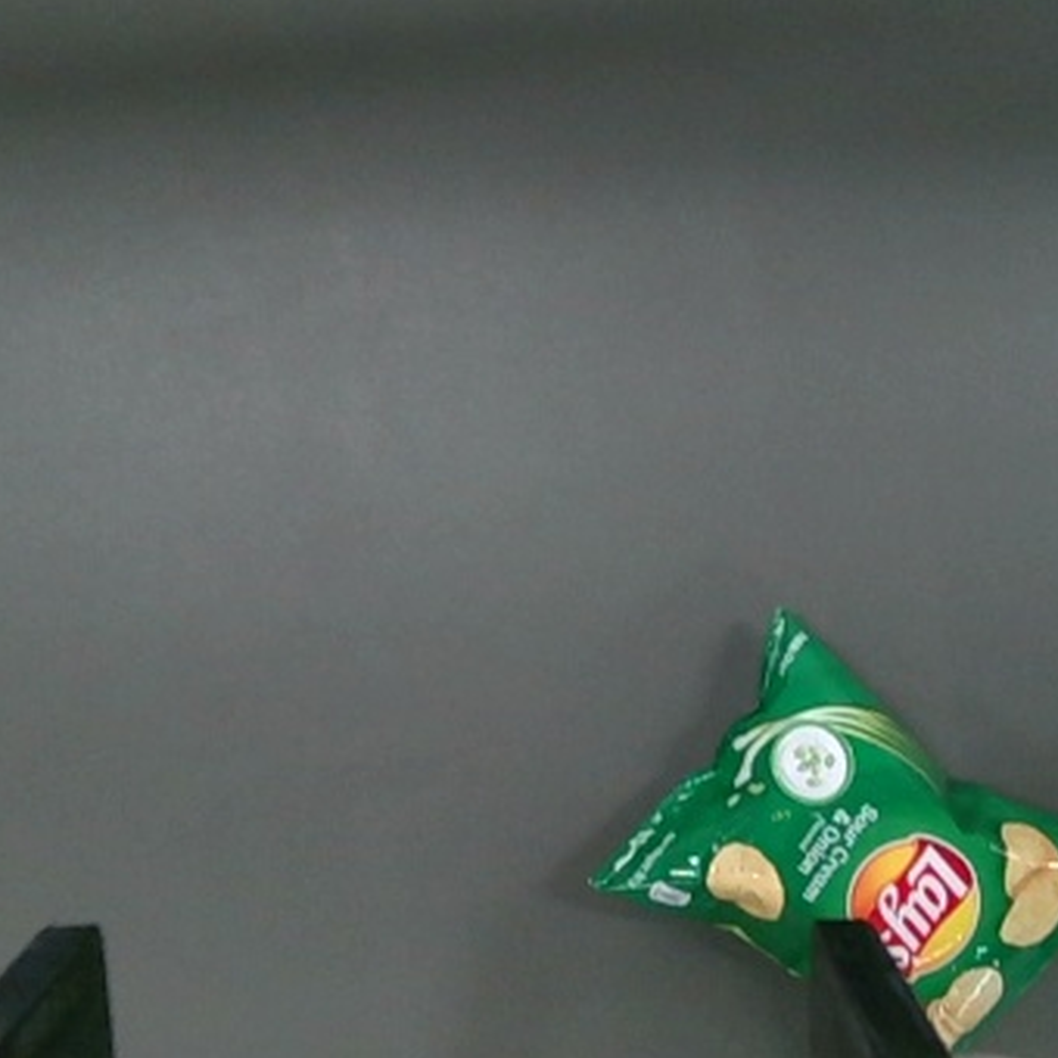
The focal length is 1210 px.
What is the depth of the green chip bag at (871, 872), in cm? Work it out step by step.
Real span ≈ 18.1 cm
Endpoints: (714, 763), (1028, 981)
Apparent span = √((1028 − 714)² + (981 − 763)²) = 382 px
Depth = focal length × real span ÷ apparent span = 1210 × 18.1 ÷ 382 = 57.3 cm
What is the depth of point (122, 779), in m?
0.635
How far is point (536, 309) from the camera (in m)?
0.625
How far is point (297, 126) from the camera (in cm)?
62.4
